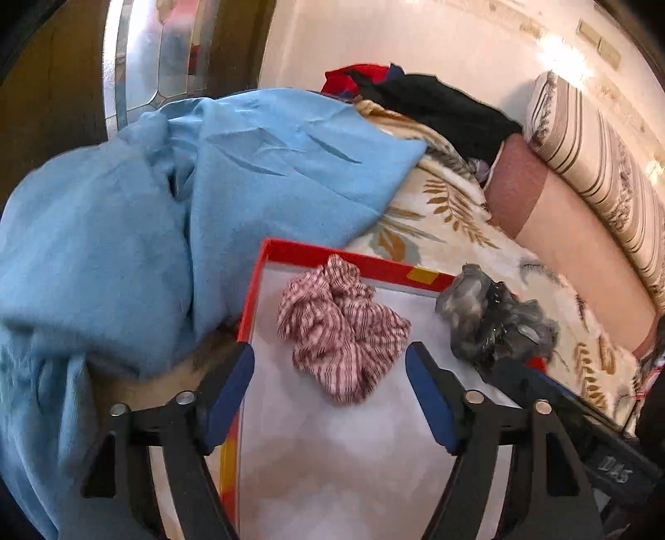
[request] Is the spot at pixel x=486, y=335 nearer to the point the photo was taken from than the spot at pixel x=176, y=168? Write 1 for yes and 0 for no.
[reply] 1
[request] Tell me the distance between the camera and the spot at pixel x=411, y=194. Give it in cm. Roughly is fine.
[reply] 34 cm, roughly.
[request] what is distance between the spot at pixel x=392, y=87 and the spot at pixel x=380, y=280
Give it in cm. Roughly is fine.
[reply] Roughly 58 cm in a straight line.
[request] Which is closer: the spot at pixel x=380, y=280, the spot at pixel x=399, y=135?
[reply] That's the spot at pixel x=380, y=280.
